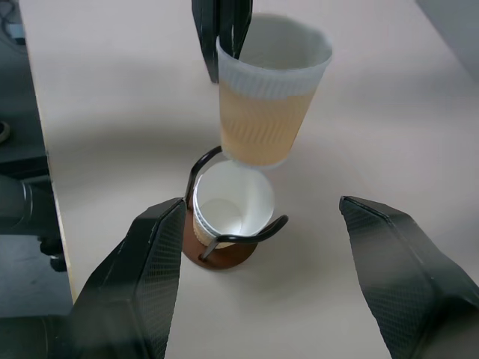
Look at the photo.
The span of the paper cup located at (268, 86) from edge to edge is 0.060 m.
